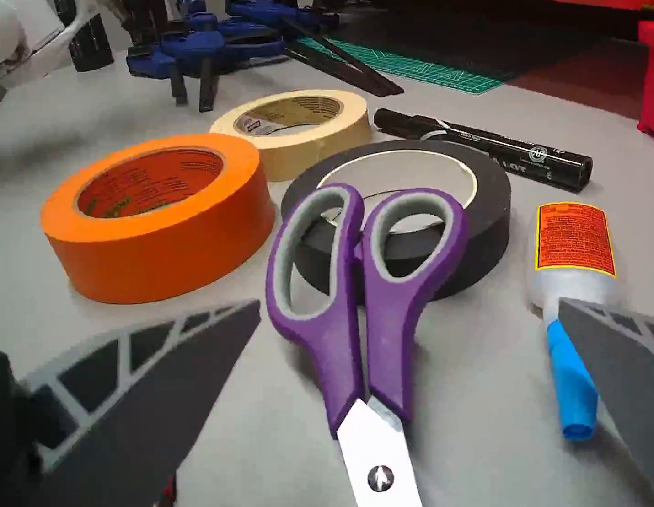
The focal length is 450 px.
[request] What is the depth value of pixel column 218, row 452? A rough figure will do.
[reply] 15 centimeters
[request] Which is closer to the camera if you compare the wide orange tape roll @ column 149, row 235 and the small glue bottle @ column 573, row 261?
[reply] the small glue bottle
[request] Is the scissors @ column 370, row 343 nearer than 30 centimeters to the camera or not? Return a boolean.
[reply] true
